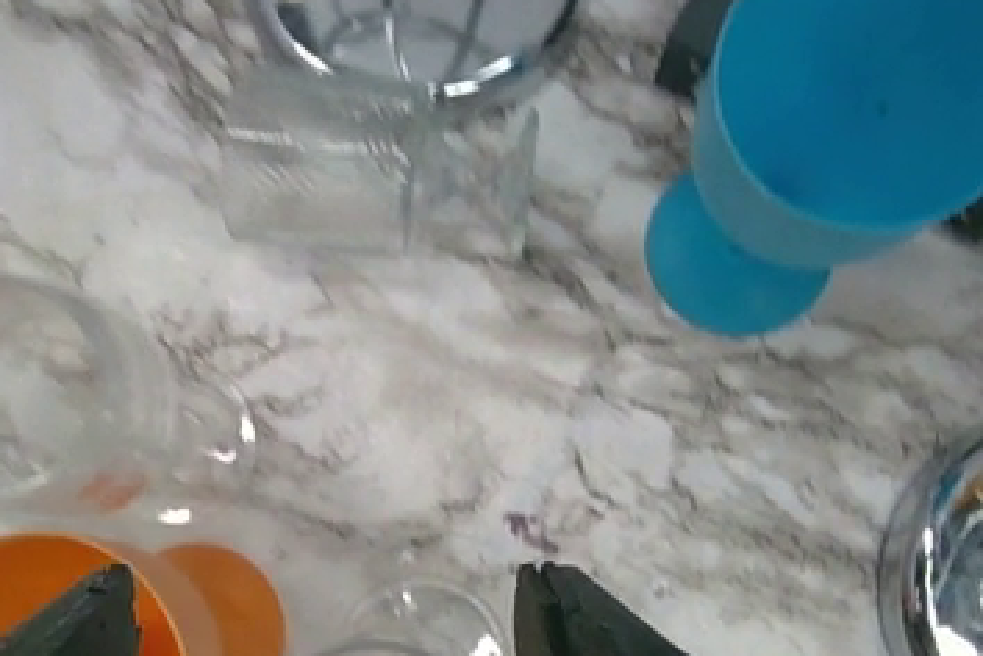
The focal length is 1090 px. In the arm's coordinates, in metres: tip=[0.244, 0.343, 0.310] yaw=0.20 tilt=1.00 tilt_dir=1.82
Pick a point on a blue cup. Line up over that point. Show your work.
Blue cup: pixel (870, 93)
Going straight down, the gripper lands at: (430, 593)
Offset right in the picture ≈ 0.148 m
Offset up in the picture ≈ 0.155 m
Picture right, in the arm's axes = (cos(yaw), sin(yaw)) = (cos(0.20), sin(0.20)) = (0.980, 0.199)
Picture up, in the arm's axes = (-sin(yaw), cos(yaw)) = (-0.199, 0.980)
Move = offset right × picture right + offset up × picture up = 0.148 × (0.980, 0.199) + 0.155 × (-0.199, 0.980) = (0.114, 0.181) m
Target = tip + move = (0.244, 0.343) + (0.114, 0.181) = (0.358, 0.524) m
Length of the move = √(0.114² + 0.181²) = 0.214 m
Already lined up (within 0.02 m)? 0.214 ≥ 0.02, so no
